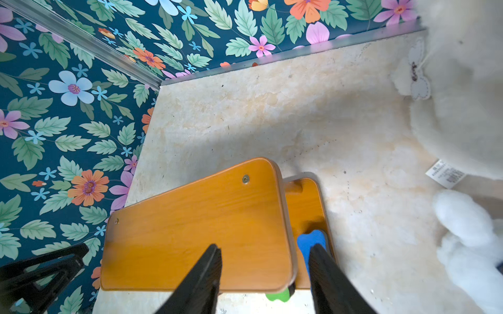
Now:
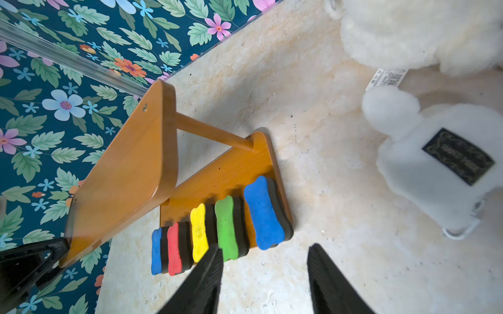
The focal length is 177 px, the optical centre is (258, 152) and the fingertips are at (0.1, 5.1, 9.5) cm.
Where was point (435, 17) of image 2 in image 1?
out of view
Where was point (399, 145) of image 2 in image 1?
[471, 253]
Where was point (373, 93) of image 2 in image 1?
[450, 199]
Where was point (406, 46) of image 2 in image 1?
[488, 170]
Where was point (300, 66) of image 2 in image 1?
[358, 124]
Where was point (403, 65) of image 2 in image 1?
[475, 174]
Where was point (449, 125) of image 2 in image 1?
out of view
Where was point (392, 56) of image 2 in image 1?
[468, 167]
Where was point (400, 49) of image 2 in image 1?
[481, 168]
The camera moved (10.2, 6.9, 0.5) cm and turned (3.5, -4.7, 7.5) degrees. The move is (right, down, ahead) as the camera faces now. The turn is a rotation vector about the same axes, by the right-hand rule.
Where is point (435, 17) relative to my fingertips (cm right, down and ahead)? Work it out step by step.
In image 1: out of view, so can't triangulate
Depth by eye ≈ 10.9 cm
Right of the camera ≈ 10.9 cm
Down from the camera ≈ -7.9 cm
From the fingertips = (right, down, depth) - fingertips = (10.9, -7.9, 10.9) - (0.1, 5.1, 9.5) = (10.8, -13.0, 1.4) cm
Would the fingertips close on that exact spot? no
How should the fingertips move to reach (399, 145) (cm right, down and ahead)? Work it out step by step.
In image 1: (471, 253)
Lens distortion: small
Without the rotation = (471, 253) rotated by (-3.5, 4.7, -7.5) degrees = (534, 246)
Shift in x = 534 - 399 = 135 px
Pixels from centre = 534 - 258 = 276 px
Depth = (focal length · move right - pixels from centre · move ahead) / shift = (177 · 10.2 - 276 · 0.5) / 135 = (1805.4 - 138) / 135 = 1667.4 / 135 = 12.4 cm
Right of the camera = (x - centre x) · depth / focal length = (399 - 258) · 12.4 / 177 = 9.9 cm
Down from the camera = (y - centre y) · depth / focal length = (145 - 152) · 12.4 / 177 = -0.5 cm
From the fingertips = (right, down, depth) - fingertips = (9.9, -0.5, 12.4) - (0.1, 5.1, 9.5) = (9.8, -5.6, 2.9) cm
Would the fingertips close on that exact spot? no
